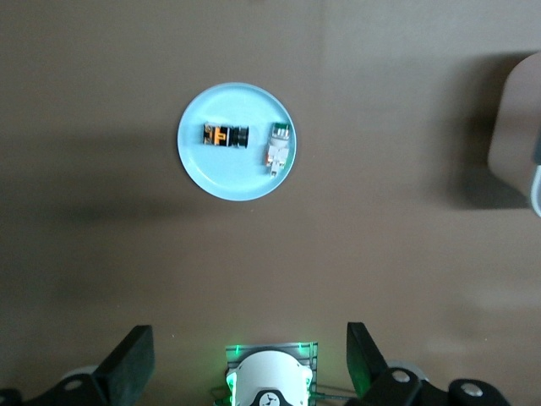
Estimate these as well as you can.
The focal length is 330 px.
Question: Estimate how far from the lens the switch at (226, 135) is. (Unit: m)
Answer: 0.490 m

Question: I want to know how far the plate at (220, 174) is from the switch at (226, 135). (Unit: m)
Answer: 0.078 m

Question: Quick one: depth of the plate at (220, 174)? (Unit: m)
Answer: 0.544 m

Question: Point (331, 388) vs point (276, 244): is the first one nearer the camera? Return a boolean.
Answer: false

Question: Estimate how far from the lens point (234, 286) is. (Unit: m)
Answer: 0.631 m

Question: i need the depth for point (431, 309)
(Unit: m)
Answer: 0.669 m

